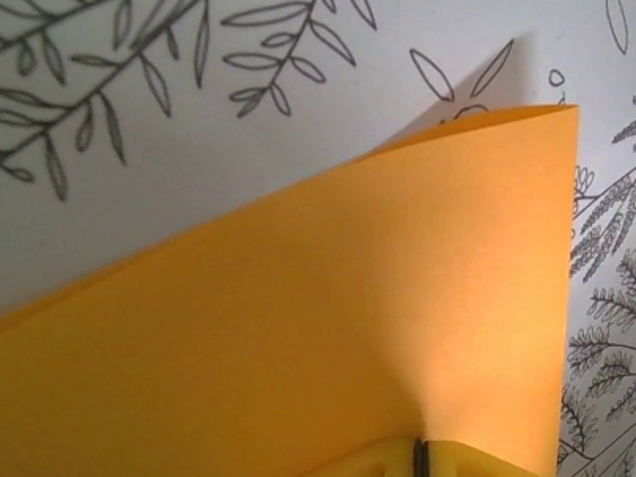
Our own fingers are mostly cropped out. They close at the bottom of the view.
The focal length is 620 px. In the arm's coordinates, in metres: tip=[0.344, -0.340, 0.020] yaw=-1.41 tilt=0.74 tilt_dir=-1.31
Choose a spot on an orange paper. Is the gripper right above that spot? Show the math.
Orange paper: at (383, 299)
Going straight down, the gripper lands at: (410, 463)
Offset right in the image: about -0.005 m
Offset up in the image: about 0.031 m
Image right, in the arm's axes = (cos(yaw), sin(yaw)) = (cos(-1.41), sin(-1.41)) = (0.160, -0.987)
Image up, in the arm's axes = (-sin(yaw), cos(yaw)) = (0.987, 0.160)
Move = offset right * image right + offset up * image up = -0.005 * (0.160, -0.987) + 0.031 * (0.987, 0.160) = (0.030, 0.010) m
Goal = tip + move = (0.344, -0.340) + (0.030, 0.010) = (0.374, -0.330) m
Length of the move = sqrt(0.030^2 + 0.010^2) = 0.032 m
Lined up (within 0.02 m)? 0.032 >= 0.02, so no
